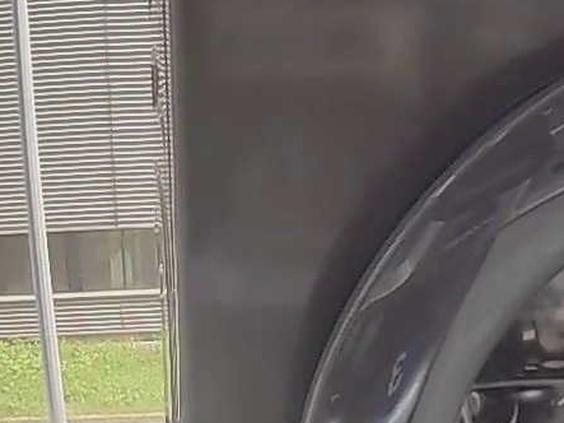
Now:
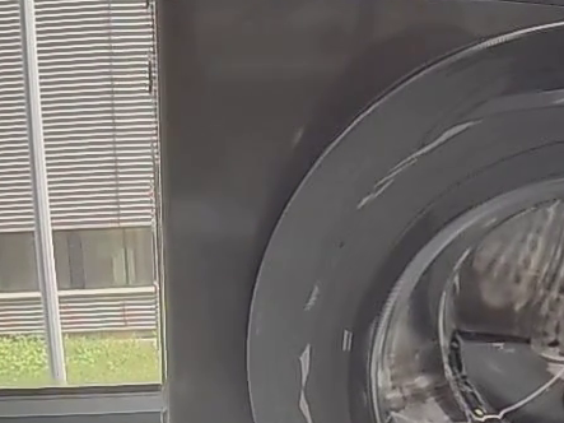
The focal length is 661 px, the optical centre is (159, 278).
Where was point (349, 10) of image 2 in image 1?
[442, 1]
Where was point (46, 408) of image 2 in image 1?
out of view
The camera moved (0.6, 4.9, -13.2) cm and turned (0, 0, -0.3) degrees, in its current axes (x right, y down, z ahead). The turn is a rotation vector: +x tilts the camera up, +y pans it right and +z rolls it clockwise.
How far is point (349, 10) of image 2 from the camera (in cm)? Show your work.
Same point in image 1: (442, 1)
Lens distortion: too large to triangulate
Depth by eye ~ 41.4 cm
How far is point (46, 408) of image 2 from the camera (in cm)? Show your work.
Same point in image 1: out of view, so can't triangulate
Depth by eye ~ 122.0 cm
